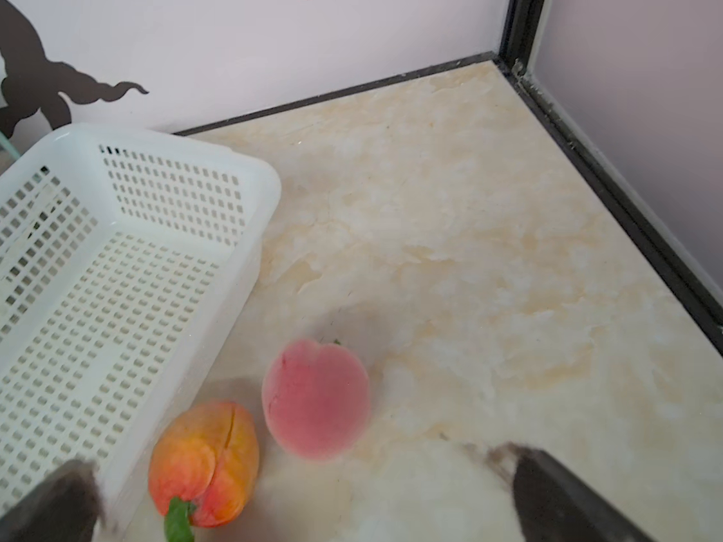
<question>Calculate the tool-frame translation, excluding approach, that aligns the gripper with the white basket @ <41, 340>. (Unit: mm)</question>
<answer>Move the gripper 251 mm to the left and 177 mm down.</answer>
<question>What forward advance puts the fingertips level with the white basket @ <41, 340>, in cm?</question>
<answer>26.0 cm ahead.</answer>
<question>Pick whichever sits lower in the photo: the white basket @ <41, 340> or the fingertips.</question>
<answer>In the photo, the fingertips appear lower than the white basket @ <41, 340>.</answer>
